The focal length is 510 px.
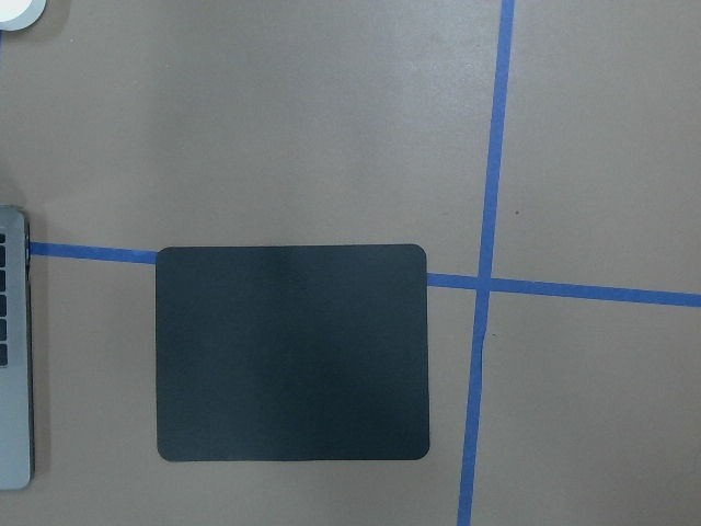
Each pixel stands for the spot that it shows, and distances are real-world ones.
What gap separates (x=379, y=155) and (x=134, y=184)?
0.191m

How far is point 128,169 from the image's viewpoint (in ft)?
1.285

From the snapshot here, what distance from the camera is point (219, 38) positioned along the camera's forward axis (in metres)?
0.392

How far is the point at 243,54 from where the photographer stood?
392 mm

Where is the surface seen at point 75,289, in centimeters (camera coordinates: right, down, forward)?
(-21.4, 2.2, 39.1)

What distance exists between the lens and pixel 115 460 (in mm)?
390

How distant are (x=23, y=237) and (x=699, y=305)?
52.0 centimetres

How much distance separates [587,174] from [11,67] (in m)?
0.456

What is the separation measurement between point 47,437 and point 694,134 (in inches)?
21.78

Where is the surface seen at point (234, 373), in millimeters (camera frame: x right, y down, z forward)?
(-89, 86, 389)

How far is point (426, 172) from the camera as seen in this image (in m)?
0.390

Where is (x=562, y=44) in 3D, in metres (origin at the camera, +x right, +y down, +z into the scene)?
(0.164, -0.168, 0.390)

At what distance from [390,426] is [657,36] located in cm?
36.5

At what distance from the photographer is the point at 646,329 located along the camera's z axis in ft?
1.271

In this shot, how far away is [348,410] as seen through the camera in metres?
0.388

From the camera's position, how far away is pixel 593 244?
1.274 ft

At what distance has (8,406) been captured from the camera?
0.383 metres

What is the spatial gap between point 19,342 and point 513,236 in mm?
386
